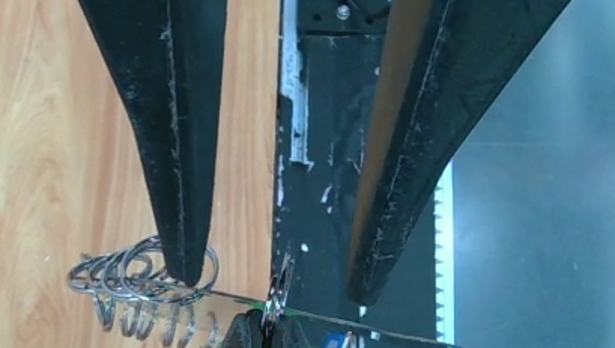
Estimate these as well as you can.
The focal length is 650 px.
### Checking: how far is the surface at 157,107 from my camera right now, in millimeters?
98 mm.

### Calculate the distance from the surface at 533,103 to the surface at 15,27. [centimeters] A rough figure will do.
40 cm.

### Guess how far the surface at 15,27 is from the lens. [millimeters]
501 mm.

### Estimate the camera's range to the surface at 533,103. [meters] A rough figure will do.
0.52 m.

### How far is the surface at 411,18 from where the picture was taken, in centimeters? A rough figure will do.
10 cm.

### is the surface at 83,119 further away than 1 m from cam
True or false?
False.

